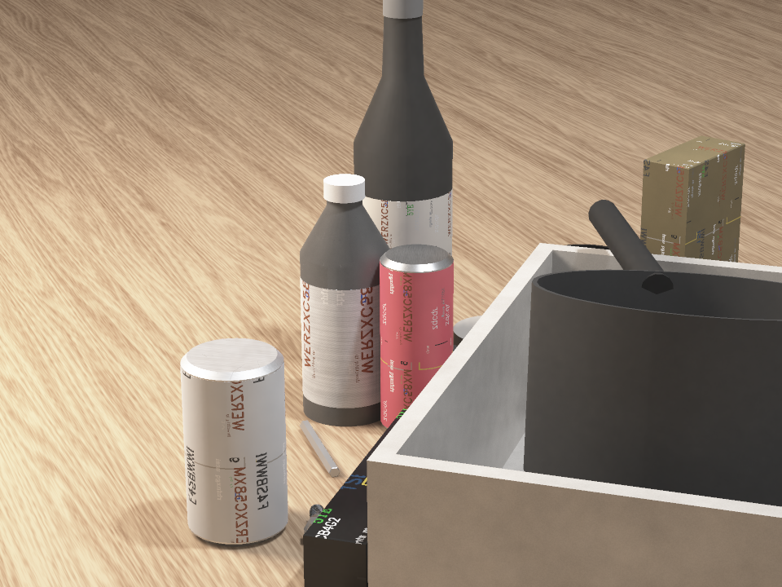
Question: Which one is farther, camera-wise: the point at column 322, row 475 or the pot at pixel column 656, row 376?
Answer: The point at column 322, row 475.

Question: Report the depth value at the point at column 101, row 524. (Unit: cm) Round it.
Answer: 123 cm.

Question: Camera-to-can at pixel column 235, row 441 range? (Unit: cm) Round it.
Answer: 117 cm.

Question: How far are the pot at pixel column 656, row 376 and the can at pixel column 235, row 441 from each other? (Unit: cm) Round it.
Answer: 29 cm.

